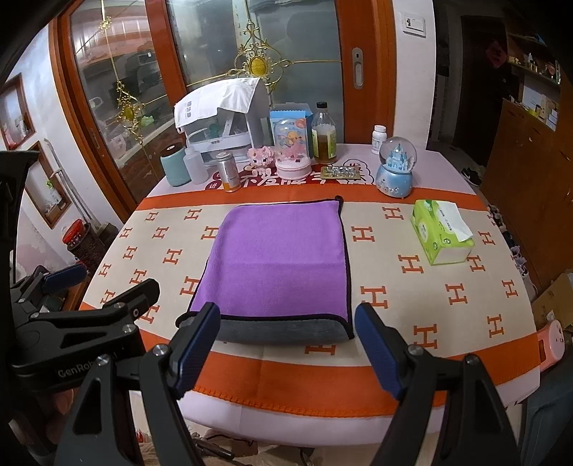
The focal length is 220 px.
Question: Determine whether point (166, 286) or point (130, 218) is closer to the camera.
Answer: Point (166, 286) is closer.

Question: Which is further into the scene, point (433, 212) or point (404, 373)?
Answer: Point (433, 212) sits farther back.

Question: please estimate depth for point (387, 88)
Give it in cm.
Answer: Looks like 56.3 centimeters.

